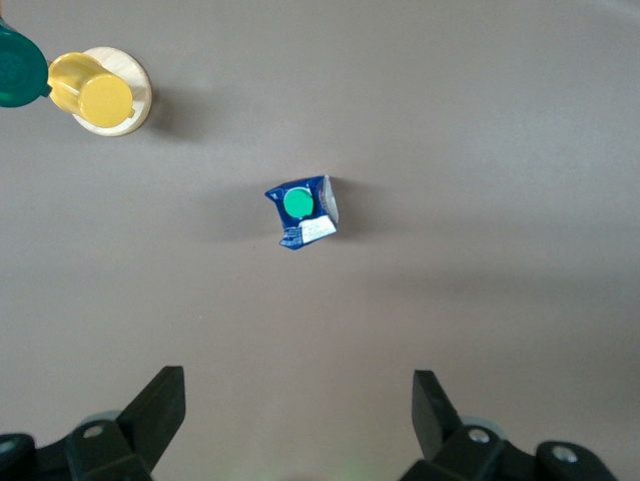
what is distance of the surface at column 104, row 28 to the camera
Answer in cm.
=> 59.2 cm.
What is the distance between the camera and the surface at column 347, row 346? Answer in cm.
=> 66.3 cm.
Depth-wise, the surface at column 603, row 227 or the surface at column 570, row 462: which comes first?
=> The surface at column 570, row 462.
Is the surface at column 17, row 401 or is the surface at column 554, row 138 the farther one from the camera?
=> The surface at column 17, row 401.
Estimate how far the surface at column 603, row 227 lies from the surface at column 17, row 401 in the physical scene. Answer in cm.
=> 105.0 cm.
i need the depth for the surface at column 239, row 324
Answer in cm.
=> 66.2 cm.
